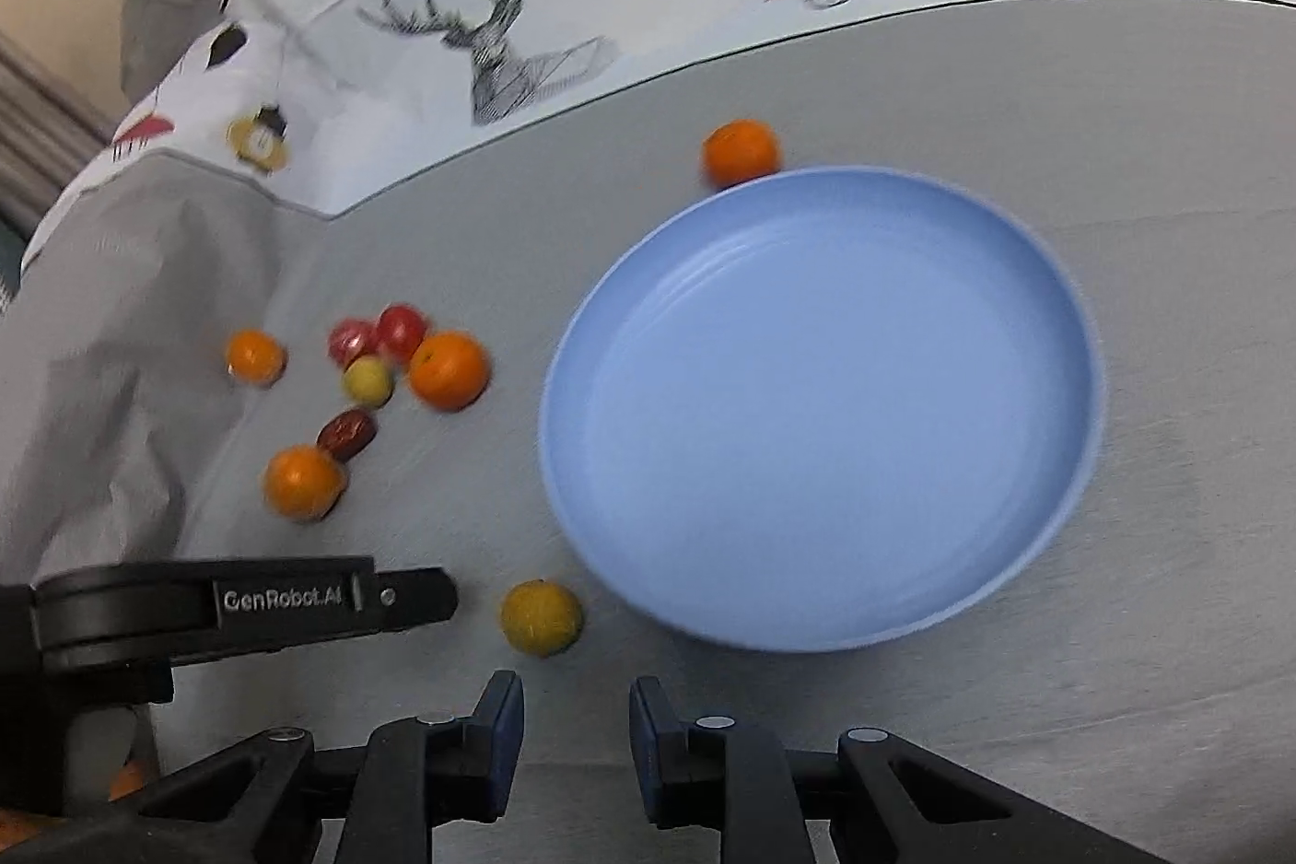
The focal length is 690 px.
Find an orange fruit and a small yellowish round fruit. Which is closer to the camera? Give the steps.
Orange fruit: pixel (447, 367), depth: about 30.2 cm
Small yellowish round fruit: pixel (539, 612), depth: about 22.9 cm
Comparison: 22.9 < 30.2
Closer: small yellowish round fruit
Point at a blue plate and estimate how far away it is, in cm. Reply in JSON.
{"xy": [821, 413], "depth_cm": 23.1}
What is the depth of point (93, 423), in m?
0.338
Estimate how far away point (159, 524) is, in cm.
37.4
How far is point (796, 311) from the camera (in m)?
0.251
